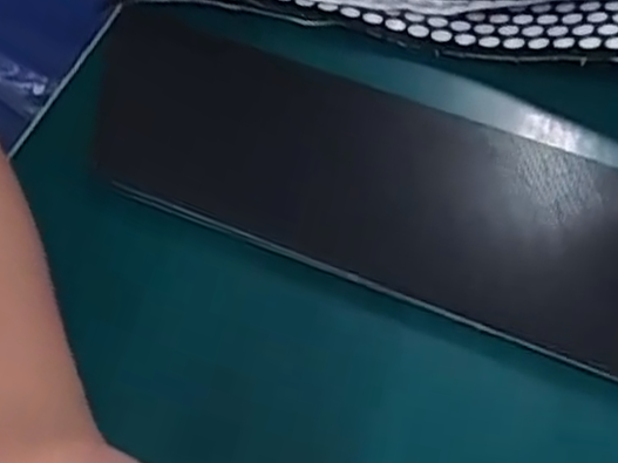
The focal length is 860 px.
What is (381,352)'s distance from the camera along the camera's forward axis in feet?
1.054

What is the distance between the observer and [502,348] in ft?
0.982

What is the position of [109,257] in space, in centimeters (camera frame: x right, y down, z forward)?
(-8.0, 1.0, 35.4)

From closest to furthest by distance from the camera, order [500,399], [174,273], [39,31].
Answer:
[500,399] → [174,273] → [39,31]

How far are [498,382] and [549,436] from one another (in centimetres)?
2.7

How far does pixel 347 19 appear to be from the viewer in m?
0.414

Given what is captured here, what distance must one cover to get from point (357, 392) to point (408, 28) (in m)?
0.181

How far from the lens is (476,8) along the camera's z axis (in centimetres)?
40.7

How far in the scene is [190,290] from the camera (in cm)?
34.4

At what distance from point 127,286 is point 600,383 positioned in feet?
0.618

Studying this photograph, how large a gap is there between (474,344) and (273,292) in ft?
0.257

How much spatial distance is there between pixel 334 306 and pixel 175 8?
0.183 metres

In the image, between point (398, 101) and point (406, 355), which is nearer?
point (406, 355)

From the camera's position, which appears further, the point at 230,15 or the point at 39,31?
the point at 39,31

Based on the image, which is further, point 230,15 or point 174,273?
point 230,15

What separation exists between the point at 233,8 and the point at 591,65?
0.567 ft

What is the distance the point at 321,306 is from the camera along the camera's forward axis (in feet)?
1.059

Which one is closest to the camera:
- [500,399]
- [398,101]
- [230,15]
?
[500,399]

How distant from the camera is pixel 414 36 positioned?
407 millimetres

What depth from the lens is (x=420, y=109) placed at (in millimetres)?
375

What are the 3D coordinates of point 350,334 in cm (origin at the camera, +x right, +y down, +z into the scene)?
(1.6, 3.9, 32.4)

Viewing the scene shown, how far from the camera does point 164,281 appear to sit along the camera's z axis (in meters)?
0.346

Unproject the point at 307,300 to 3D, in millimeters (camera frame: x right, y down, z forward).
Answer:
(0, 26, 324)
